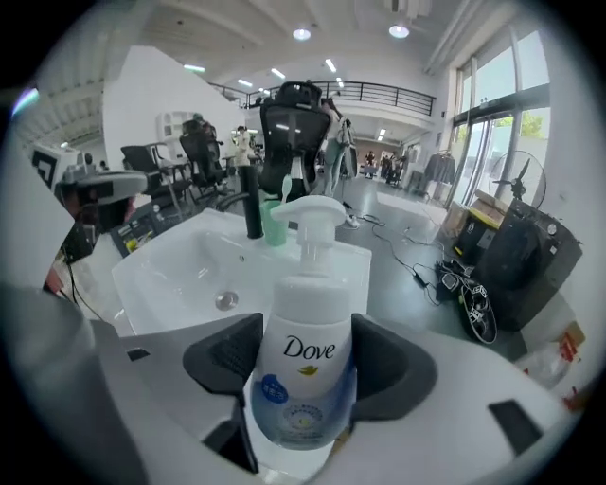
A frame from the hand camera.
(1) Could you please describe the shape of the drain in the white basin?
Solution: Round
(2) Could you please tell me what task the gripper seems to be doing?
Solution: Holding a soap bottle near a sink
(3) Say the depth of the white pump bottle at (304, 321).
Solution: 68 mm
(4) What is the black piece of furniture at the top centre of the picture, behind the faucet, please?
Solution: It is a black office chair with a headrest.
